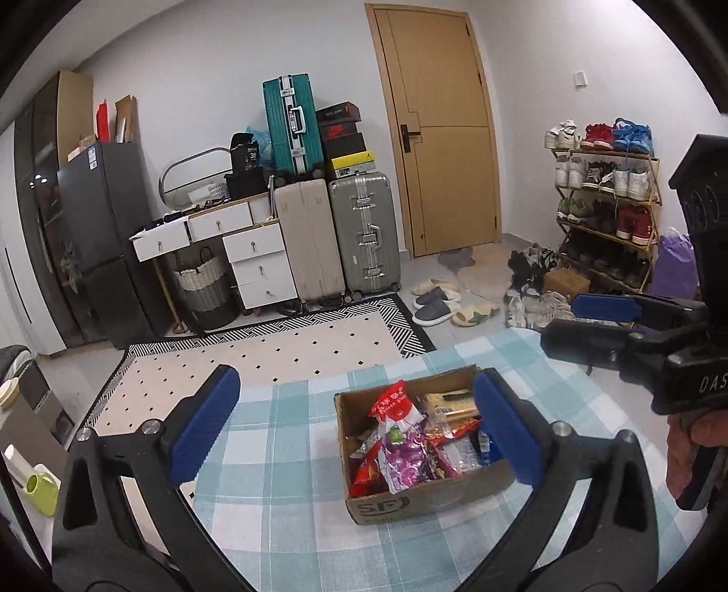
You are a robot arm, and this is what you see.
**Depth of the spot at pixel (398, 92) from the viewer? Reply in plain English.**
The camera is 6.8 feet from the spot at pixel (398, 92).

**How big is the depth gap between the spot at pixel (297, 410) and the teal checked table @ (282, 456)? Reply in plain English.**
Just about 0.4 feet.

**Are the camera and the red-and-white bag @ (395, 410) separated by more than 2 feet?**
no

